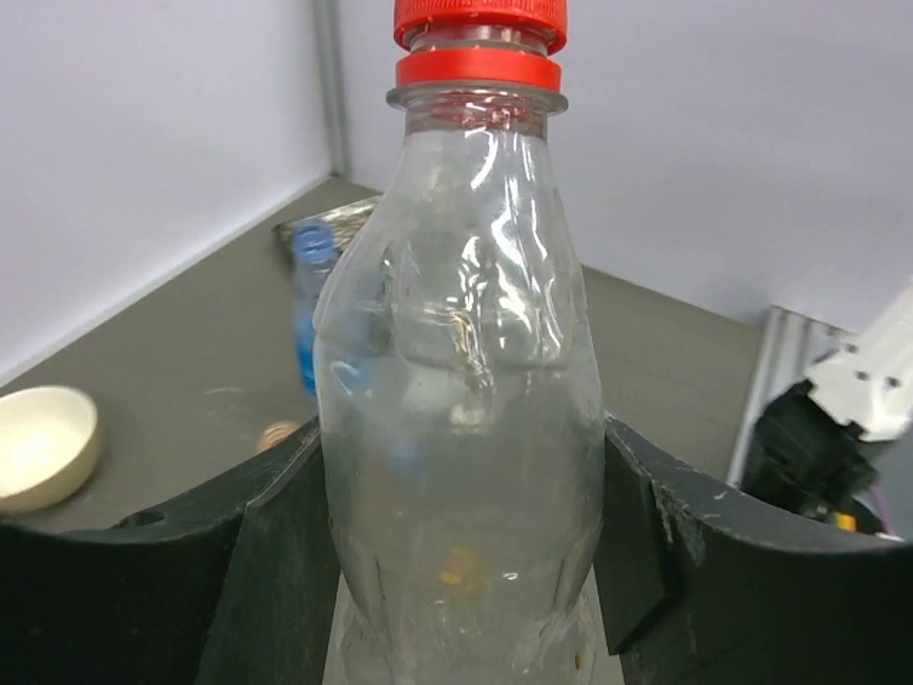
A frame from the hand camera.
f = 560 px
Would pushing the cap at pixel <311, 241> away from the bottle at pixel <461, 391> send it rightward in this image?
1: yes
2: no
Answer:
2
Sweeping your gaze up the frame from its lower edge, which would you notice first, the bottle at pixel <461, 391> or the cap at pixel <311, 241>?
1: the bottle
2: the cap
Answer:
1
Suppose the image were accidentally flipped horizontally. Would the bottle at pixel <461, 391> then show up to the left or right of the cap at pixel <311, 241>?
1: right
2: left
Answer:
2
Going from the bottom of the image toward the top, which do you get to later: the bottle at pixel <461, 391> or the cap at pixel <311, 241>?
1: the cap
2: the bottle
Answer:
1
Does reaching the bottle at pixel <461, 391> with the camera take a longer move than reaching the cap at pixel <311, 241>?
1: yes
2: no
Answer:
2
